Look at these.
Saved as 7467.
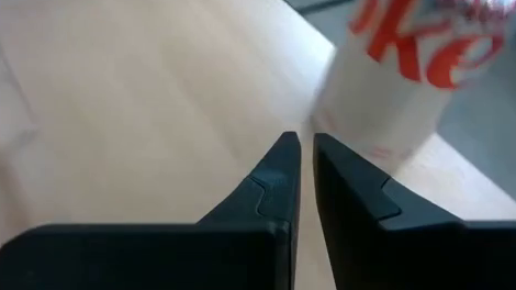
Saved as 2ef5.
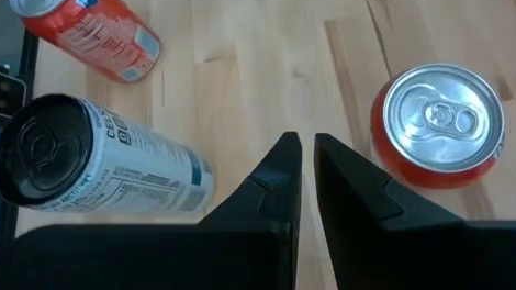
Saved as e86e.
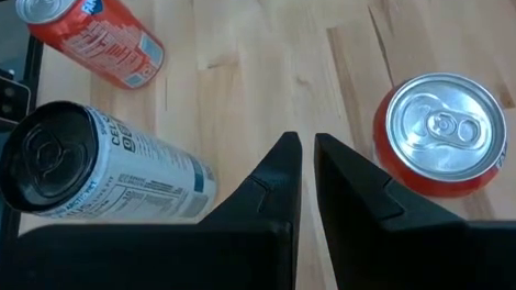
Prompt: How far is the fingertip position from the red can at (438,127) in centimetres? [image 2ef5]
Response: It measures 8.4 centimetres.

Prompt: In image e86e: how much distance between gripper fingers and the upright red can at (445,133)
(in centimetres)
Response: The upright red can at (445,133) is 8.8 centimetres away.

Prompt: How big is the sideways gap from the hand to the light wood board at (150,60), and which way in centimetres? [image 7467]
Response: 9.3 centimetres to the left, roughly.

